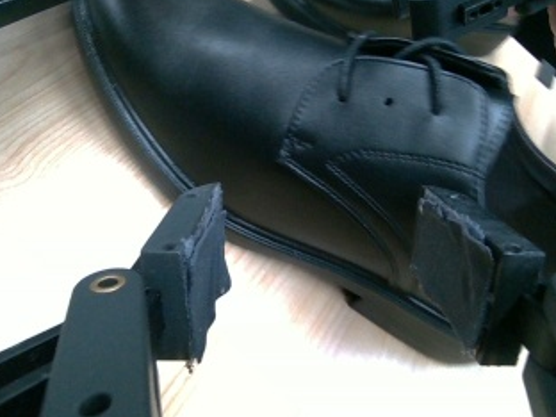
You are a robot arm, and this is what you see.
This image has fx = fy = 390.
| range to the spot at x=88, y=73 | 20.1 centimeters |
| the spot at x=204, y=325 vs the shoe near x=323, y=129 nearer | the spot at x=204, y=325 |
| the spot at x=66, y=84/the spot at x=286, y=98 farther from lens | the spot at x=66, y=84 |
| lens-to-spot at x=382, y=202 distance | 14.8 centimeters |
